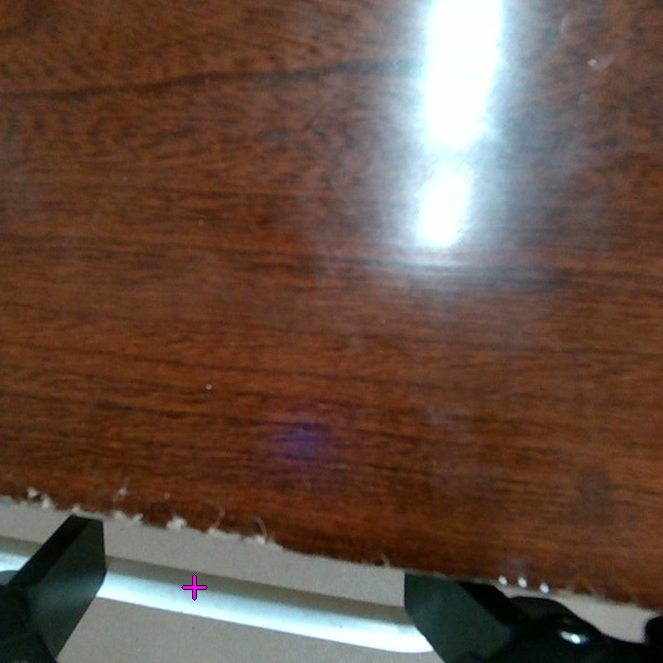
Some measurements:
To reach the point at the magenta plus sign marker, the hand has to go left.
